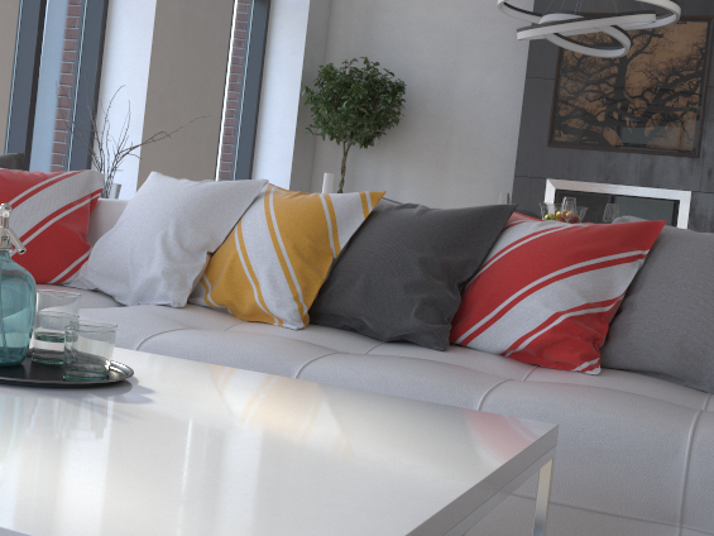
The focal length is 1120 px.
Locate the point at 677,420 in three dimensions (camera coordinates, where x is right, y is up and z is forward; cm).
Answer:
(64, -30, 229)

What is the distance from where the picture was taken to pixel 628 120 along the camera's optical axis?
8.13 metres

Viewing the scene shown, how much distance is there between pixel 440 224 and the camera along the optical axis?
309 centimetres

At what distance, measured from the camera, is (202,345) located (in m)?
2.60

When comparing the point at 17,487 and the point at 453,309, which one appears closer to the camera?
the point at 17,487

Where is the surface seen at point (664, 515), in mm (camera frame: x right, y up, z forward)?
(584, -471, 2195)

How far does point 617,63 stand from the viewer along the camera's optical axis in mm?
8154

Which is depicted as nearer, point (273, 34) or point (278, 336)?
point (278, 336)

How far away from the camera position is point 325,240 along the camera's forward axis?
317 centimetres

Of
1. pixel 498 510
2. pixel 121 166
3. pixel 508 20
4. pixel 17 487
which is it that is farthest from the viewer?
pixel 508 20

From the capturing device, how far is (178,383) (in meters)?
1.84

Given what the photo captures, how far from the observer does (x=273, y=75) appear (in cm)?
895

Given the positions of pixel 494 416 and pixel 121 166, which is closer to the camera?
pixel 494 416

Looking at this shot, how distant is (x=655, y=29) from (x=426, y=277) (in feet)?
18.7

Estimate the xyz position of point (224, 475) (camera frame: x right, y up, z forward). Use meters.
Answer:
(-0.15, -0.23, 1.25)

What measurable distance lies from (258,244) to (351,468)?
1.86 metres

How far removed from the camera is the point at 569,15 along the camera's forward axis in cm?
618

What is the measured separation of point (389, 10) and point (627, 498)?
733 cm

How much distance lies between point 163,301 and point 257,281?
0.29m

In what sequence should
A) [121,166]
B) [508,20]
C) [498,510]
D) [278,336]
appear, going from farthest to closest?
[508,20] → [121,166] → [278,336] → [498,510]

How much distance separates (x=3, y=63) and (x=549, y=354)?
11.9 ft

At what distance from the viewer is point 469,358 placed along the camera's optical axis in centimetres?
285

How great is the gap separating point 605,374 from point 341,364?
69 cm
